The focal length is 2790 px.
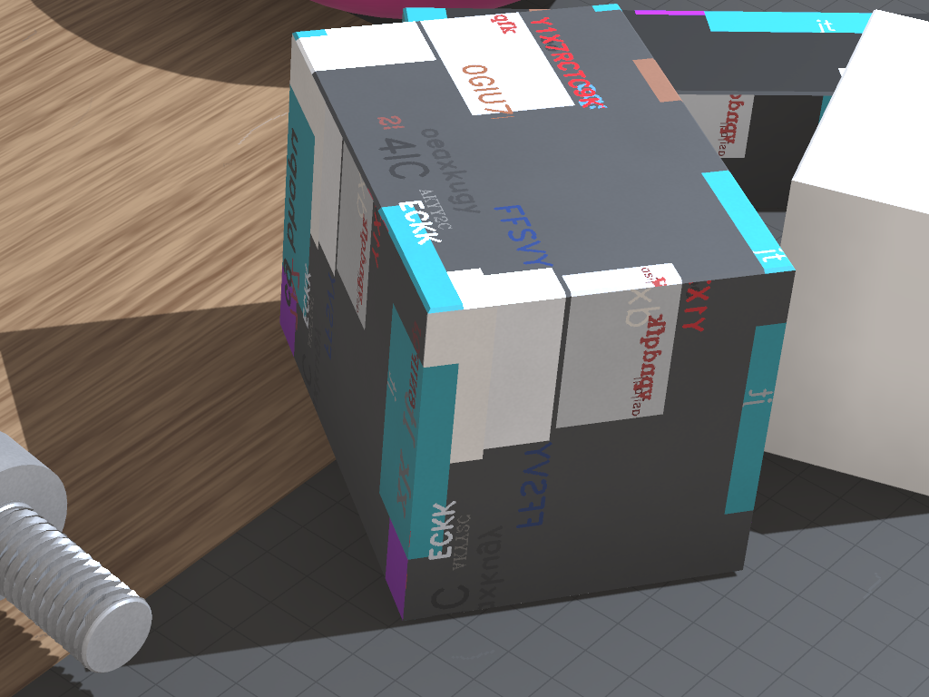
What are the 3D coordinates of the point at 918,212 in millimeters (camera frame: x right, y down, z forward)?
(107, -32, 660)

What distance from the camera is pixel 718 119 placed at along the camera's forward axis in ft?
2.571

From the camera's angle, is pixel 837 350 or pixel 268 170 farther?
pixel 268 170

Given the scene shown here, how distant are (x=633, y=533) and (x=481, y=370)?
6.9 cm

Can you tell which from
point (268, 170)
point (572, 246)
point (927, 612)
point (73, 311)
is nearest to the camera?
point (572, 246)

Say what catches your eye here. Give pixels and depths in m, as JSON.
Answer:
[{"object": "box", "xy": [526, 307], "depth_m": 0.605}]

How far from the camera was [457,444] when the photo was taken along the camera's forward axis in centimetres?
62.3

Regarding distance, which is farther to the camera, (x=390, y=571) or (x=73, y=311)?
(x=73, y=311)

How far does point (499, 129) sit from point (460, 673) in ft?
0.420

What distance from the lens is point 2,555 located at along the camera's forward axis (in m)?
0.623

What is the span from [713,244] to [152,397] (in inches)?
6.49

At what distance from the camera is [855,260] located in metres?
0.673

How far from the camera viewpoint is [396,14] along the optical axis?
854 mm

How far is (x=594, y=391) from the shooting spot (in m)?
0.626

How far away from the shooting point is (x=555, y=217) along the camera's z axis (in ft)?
2.068

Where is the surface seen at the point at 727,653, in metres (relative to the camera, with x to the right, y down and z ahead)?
(0.061, 0.071, 0.653)

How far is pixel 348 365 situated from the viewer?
67.2 cm

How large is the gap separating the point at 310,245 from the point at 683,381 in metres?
0.114
